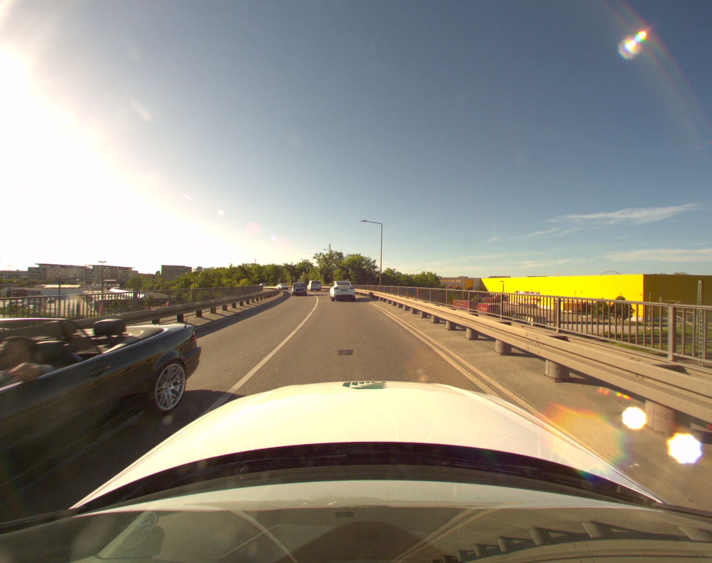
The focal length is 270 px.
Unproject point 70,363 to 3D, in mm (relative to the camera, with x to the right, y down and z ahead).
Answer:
(-2215, 624, 2031)

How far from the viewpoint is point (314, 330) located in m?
8.44

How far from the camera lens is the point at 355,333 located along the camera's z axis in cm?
780

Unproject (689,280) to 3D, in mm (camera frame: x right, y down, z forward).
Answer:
(93958, 181, 76122)

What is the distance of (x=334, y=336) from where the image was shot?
24.4ft

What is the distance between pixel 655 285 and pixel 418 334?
4202 inches

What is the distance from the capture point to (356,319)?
10.7 meters

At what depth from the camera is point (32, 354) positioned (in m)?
3.14

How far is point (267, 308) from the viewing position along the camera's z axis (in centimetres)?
1629

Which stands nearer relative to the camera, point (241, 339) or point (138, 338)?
point (138, 338)

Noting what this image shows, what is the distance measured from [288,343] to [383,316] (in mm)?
5519

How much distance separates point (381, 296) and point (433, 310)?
11404mm

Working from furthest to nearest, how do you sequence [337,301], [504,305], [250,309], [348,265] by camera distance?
[348,265] → [337,301] → [250,309] → [504,305]

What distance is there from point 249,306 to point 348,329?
10460 mm

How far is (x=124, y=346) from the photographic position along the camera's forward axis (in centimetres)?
261

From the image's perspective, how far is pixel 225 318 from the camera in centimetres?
1179

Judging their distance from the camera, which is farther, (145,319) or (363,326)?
(363,326)

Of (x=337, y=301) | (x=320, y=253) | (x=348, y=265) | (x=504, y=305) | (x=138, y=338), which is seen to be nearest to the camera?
(x=138, y=338)

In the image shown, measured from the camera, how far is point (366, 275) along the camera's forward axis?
2694 inches

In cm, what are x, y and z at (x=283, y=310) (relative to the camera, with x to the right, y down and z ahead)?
(-427, 167, 1462)

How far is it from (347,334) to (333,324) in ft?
6.59

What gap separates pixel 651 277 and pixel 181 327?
111 metres

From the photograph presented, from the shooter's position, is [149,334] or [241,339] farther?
[241,339]
